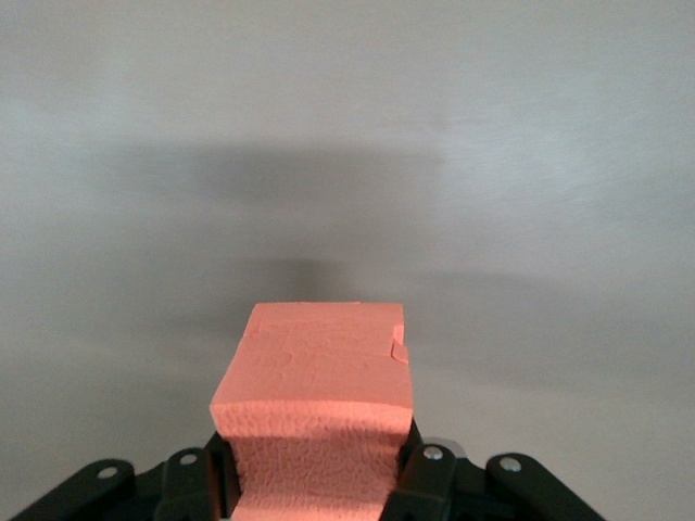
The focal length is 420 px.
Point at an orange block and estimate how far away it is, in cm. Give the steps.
Pixel: (312, 404)
Endpoints: (211, 411), (412, 411)
Size in the image = 412 - 211 = 201 px
Physical size ≈ 6.0 cm
Depth = focal length * physical size / size in the image = 420 * 6.0 / 201 = 12.5 cm
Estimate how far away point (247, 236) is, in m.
0.27
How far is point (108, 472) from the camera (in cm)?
10.6
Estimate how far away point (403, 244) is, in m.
0.26
